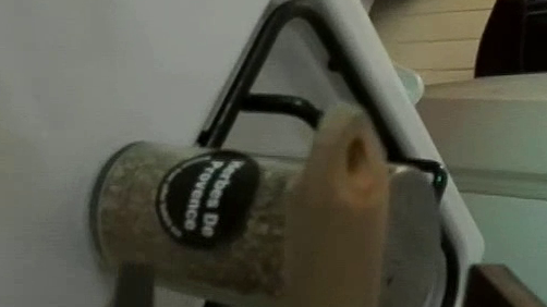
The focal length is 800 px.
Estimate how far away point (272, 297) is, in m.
0.20
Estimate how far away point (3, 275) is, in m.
0.22
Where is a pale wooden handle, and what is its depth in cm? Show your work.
Pixel: (337, 293)
Opposite edges: (284, 290), (379, 297)
Size in the image = sqrt((379 - 284)**2 + (297 - 290)**2) = 95 px
Real size ~ 1.9 cm
Depth = focal length * real size / size in the image = 800 * 1.9 / 95 = 16.0 cm
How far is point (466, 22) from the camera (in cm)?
163.8
